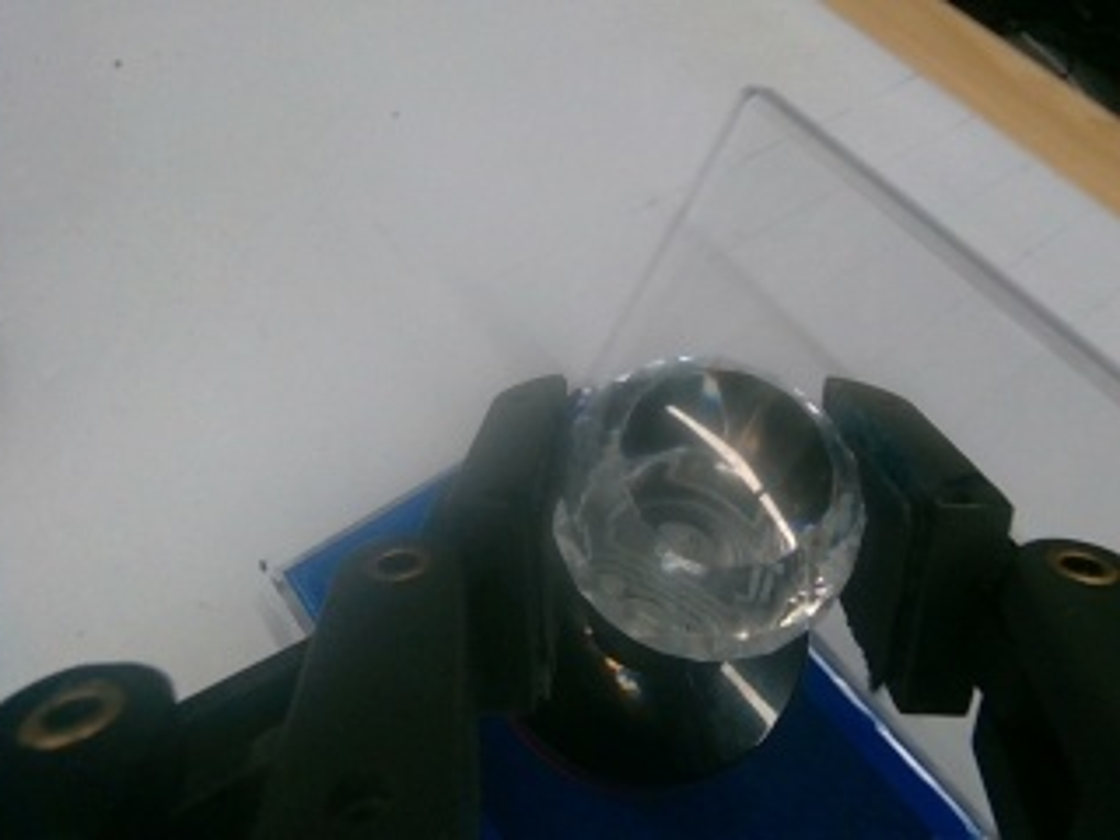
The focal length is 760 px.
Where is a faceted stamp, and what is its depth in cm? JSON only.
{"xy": [705, 509], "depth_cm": 8.7}
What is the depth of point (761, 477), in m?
0.088
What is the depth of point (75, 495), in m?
0.179
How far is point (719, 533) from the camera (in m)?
0.086
